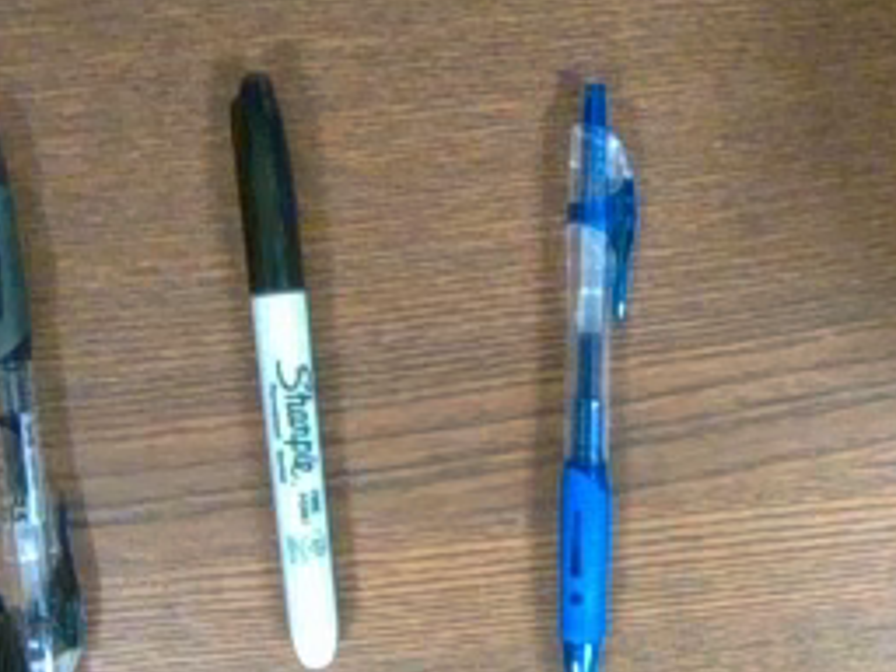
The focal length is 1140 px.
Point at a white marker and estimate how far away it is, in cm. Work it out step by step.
Position in the image: (260, 141)
Endpoints: (253, 74), (319, 666)
Span in the image = sqrt((319 - 253)^2 + (666 - 74)^2) = 596 px
Physical span: about 13.7 cm
Distance from the camera = focal length * physical span / span in the image = 1140 * 13.7 / 596 = 26.2 cm
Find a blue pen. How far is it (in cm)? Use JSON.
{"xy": [603, 190], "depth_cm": 26.5}
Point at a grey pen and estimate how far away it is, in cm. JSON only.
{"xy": [36, 526], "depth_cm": 26.0}
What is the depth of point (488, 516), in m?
0.27
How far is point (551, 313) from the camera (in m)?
0.27
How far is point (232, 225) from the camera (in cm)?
26.8
